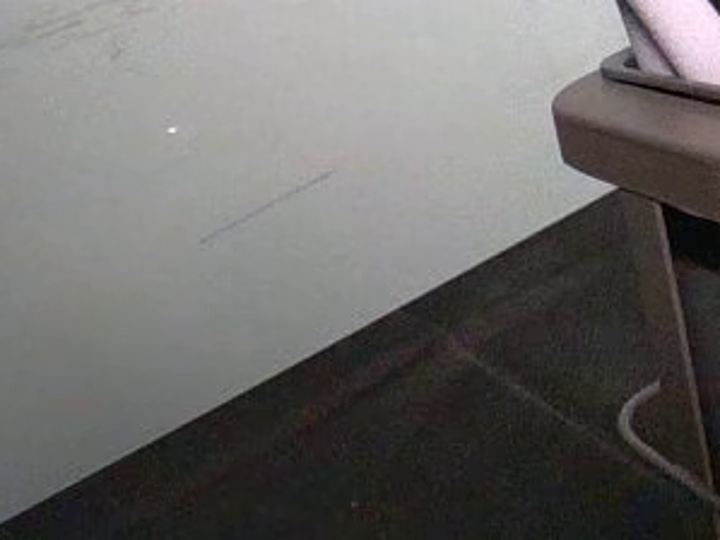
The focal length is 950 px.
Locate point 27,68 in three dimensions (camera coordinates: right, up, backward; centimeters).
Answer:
(-22.5, 13.7, -61.8)

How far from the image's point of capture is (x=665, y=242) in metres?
0.18

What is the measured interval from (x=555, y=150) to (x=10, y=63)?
0.47 metres

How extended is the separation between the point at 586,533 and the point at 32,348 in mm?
479

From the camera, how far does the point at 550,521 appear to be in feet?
1.06

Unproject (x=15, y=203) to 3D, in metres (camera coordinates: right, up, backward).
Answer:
(-0.242, 0.047, -0.641)

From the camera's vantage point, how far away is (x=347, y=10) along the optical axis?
0.72 meters

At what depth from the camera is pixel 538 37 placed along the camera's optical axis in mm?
808

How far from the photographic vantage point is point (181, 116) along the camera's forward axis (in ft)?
2.23

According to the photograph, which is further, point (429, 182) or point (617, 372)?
point (429, 182)

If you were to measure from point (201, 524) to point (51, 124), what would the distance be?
370 millimetres

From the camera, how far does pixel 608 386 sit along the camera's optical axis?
0.37 meters

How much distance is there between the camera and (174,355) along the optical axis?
737mm

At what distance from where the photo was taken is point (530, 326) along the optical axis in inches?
16.45

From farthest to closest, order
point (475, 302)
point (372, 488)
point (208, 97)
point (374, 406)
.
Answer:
point (208, 97), point (475, 302), point (374, 406), point (372, 488)

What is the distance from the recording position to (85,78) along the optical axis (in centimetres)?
63.9

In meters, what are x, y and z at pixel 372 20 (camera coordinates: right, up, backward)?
(0.008, 0.190, -0.731)

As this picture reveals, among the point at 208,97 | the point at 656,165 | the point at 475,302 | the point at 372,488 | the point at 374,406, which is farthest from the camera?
the point at 208,97

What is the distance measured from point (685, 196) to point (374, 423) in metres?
0.24

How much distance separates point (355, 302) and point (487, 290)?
0.36m

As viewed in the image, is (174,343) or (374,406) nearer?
(374,406)

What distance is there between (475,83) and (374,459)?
48.4 cm

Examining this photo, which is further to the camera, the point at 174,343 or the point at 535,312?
the point at 174,343
